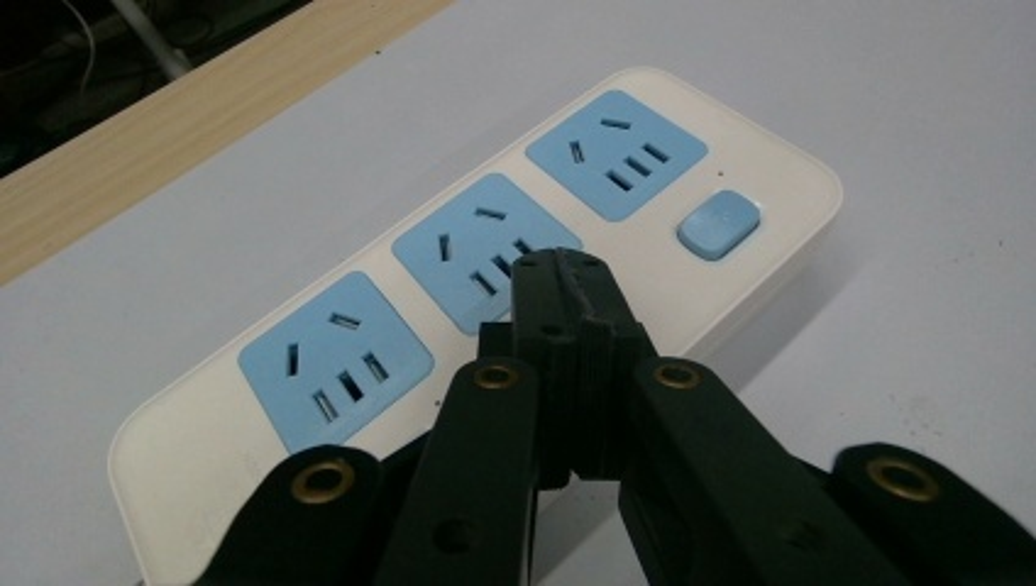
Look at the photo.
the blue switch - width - 0.5 inches.
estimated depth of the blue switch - 4.6 inches.
